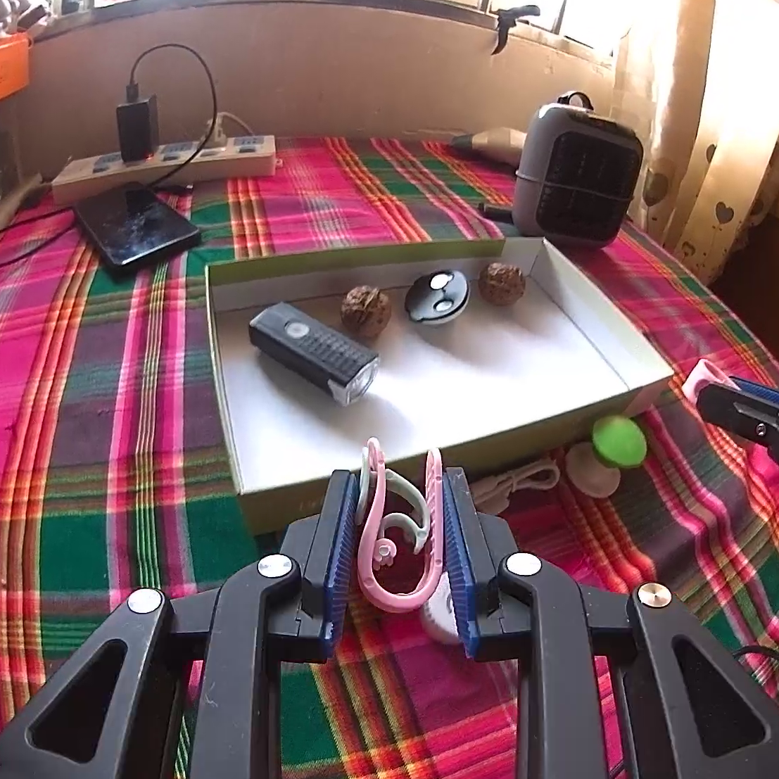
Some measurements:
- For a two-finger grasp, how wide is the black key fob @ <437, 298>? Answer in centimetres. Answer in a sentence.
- The real width of the black key fob @ <437, 298> is roughly 4.2cm.
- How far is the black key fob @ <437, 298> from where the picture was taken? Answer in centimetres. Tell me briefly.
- The scene depth at the black key fob @ <437, 298> is 26.1cm.
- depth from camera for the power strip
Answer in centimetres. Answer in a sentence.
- The power strip has a depth from the camera of 38.7cm.
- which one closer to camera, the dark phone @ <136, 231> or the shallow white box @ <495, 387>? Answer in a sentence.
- Comparing the dark phone @ <136, 231> with the shallow white box @ <495, 387>, the nearer to the camera is the shallow white box.
